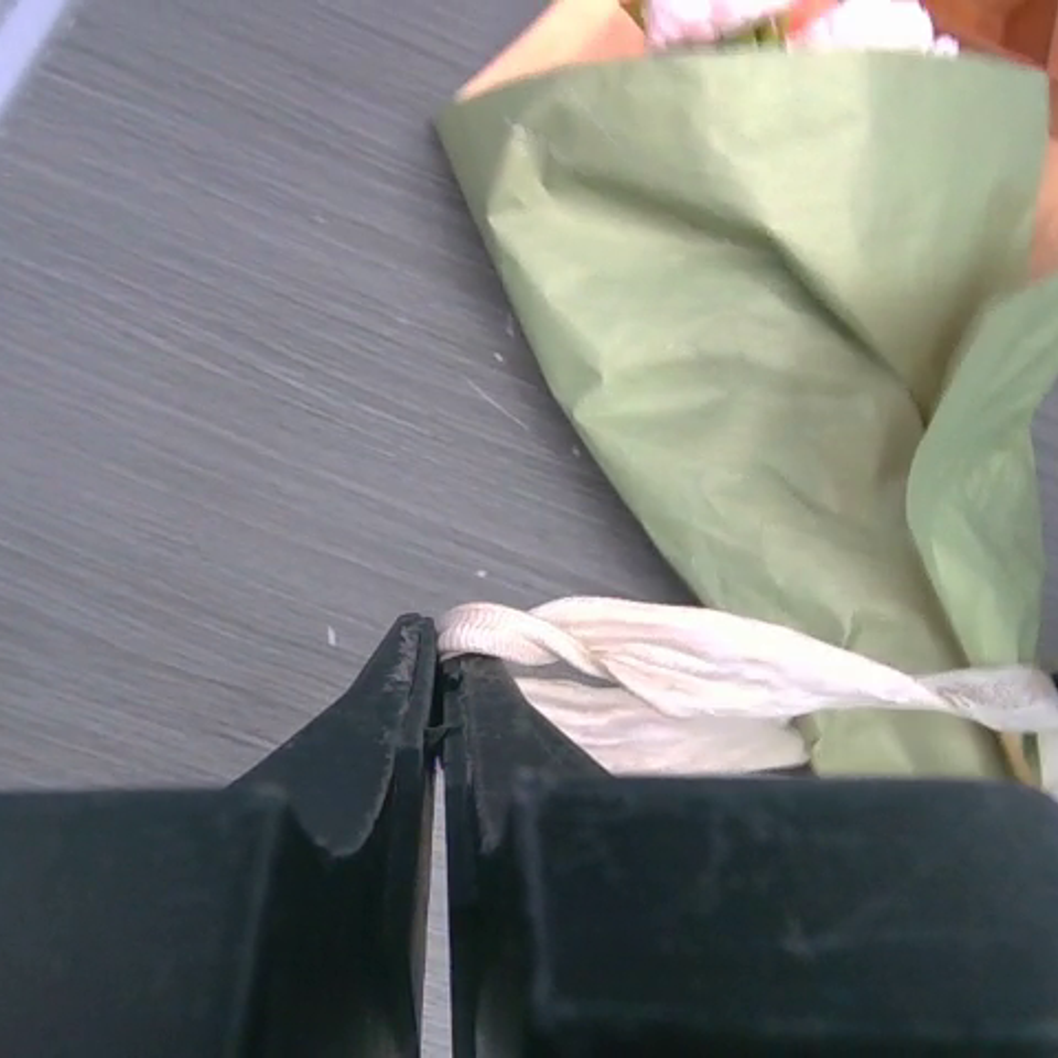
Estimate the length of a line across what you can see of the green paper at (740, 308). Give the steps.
True size ≈ 23.0 cm
Edges: (487, 241), (1046, 391)
Size in pixels = sqrt((1046 - 487)^2 + (391 - 241)^2) = 579 px
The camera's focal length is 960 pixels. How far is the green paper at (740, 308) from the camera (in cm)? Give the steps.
Distance = focal length * true size / size in pixels = 960 * 23.0 / 579 = 38.1 cm
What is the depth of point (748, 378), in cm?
40.7
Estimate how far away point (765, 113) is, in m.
0.373
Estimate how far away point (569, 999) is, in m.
0.030
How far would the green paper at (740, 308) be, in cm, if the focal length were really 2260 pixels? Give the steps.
Distance = focal length * true size / size in pixels = 2260 * 23.0 / 579 = 89.8 cm
